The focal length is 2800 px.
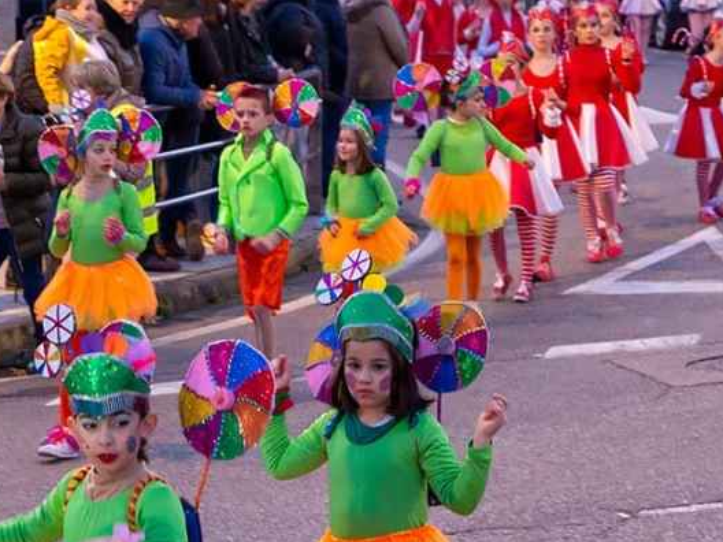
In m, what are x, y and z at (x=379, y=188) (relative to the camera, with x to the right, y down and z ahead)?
(0.10, -0.43, 14.72)

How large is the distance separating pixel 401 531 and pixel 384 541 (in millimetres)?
58

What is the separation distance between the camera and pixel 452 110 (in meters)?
16.7

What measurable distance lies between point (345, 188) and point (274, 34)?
6965mm

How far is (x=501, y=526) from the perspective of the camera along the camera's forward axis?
1101cm

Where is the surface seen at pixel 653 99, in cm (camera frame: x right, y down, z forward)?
(341, -200, 3276)

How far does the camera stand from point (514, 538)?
10787 mm

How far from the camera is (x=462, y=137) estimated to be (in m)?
16.6

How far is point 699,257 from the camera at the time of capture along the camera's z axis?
19.2 m

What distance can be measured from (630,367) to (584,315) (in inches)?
81.3

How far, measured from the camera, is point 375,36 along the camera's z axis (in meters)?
22.1

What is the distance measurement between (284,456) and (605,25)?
13.5 meters

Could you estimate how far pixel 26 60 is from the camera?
17.2 metres

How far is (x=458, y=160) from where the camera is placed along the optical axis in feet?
54.1

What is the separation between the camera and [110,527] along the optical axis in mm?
6380

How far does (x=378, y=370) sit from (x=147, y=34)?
11510 mm

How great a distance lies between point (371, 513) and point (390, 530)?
0.22 feet

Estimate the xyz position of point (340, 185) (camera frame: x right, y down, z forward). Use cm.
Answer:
(-11, -45, 1481)
